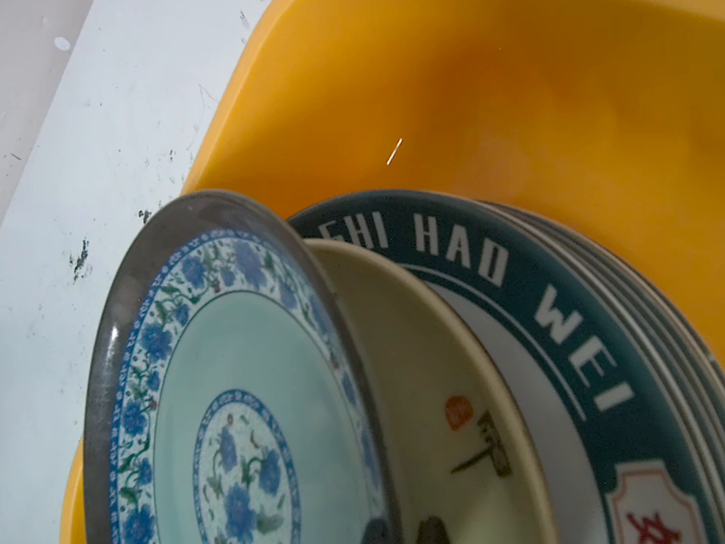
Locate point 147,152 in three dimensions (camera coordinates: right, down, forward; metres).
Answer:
(-0.138, -0.073, 0.335)

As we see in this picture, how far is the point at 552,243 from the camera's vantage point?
0.377ft

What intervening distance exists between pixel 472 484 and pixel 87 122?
396mm

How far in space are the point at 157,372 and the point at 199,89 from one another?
0.20 metres

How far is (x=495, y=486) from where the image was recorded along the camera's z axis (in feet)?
0.33

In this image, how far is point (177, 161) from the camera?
31.1 cm

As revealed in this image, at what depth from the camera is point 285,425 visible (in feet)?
0.41

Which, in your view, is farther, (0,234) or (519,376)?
(0,234)

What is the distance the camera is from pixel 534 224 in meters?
0.12

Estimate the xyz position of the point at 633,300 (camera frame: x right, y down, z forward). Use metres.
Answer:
(0.063, 0.006, 0.110)

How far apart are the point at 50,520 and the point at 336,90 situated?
1.128 feet

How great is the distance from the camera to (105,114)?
0.38 m

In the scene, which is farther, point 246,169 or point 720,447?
point 246,169

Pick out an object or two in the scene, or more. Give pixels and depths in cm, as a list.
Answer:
- blue plate (238, 460): 13.8 cm

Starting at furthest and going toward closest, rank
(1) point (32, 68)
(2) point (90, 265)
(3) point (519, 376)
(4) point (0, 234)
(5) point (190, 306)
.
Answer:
(4) point (0, 234) > (1) point (32, 68) > (2) point (90, 265) > (5) point (190, 306) > (3) point (519, 376)

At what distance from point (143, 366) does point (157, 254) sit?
1.48 inches

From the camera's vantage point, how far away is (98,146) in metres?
0.38

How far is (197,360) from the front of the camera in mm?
150
